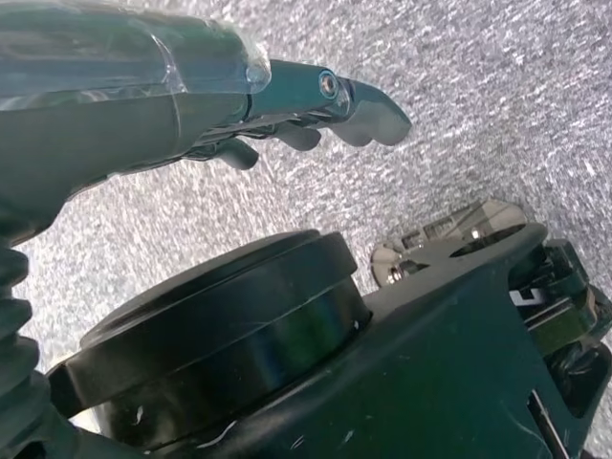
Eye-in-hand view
The spot at (x=232, y=231) has a depth from the camera of 614 millimetres.
In this image, the depth of the spot at (x=306, y=185) is roughly 530 millimetres.
The spot at (x=345, y=172) is at a depth of 499 millimetres.
The spot at (x=599, y=55) is at a depth of 362 millimetres.
The spot at (x=468, y=126) has a depth from the camera of 423 millimetres.
